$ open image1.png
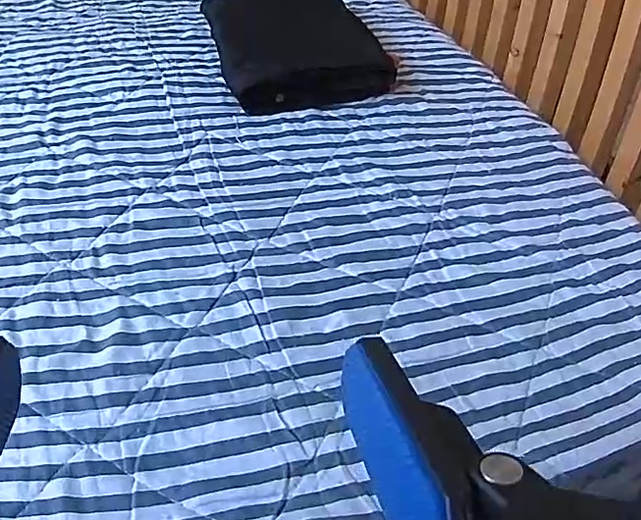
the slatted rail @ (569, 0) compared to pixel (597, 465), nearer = pixel (597, 465)
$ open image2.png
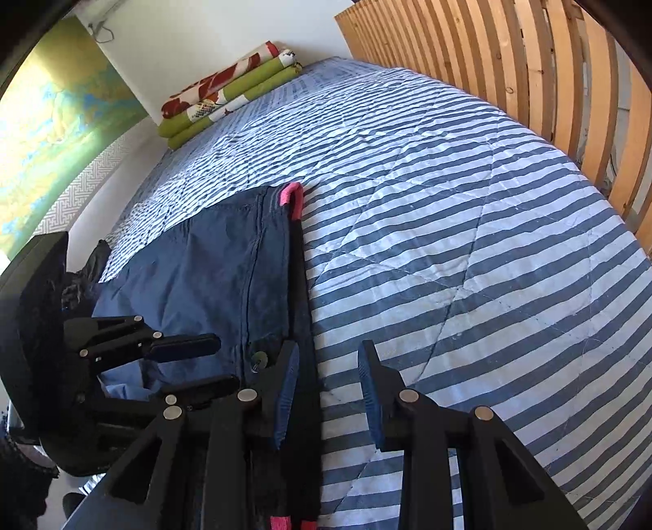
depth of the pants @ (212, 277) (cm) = 23.6
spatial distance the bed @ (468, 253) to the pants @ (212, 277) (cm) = 23.0
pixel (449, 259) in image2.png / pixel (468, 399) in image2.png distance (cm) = 9.3
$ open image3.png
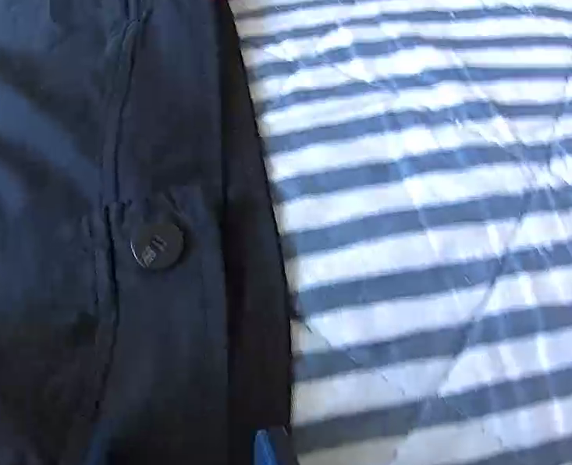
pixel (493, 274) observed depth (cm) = 14.8
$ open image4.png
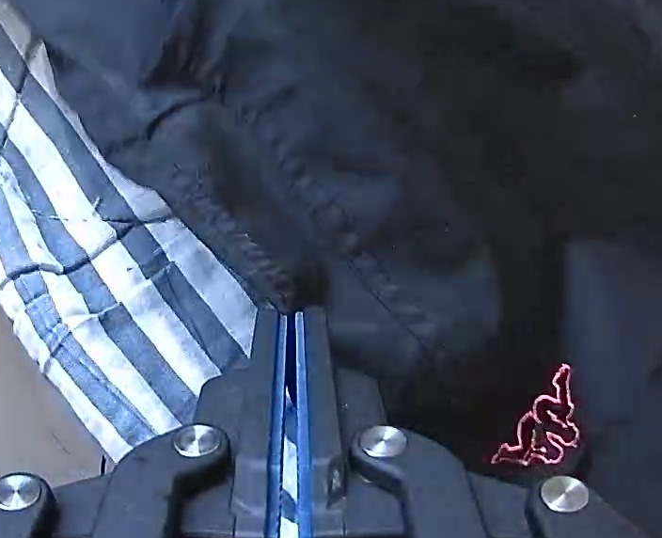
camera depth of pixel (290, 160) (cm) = 14.0
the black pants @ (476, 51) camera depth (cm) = 15.8
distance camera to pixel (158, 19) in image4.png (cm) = 14.4
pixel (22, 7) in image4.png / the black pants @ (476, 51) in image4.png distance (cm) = 14.5
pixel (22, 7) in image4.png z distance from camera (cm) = 15.3
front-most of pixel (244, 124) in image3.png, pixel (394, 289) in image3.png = pixel (394, 289) in image3.png
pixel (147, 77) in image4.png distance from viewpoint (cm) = 14.4
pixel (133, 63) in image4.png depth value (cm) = 14.5
